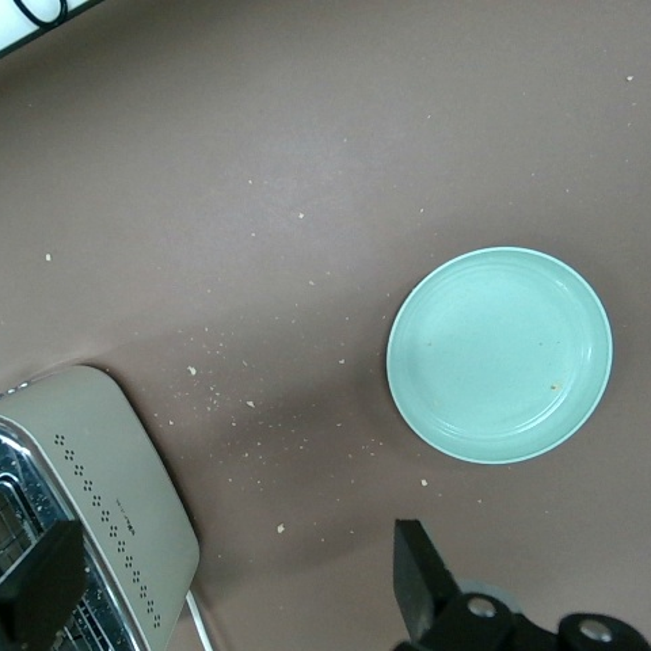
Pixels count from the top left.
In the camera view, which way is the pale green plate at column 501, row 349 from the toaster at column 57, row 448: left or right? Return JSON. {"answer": "right"}
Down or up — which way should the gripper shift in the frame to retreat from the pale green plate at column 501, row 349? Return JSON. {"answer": "down"}
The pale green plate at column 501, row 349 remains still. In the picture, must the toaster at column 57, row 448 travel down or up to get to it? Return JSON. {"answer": "up"}
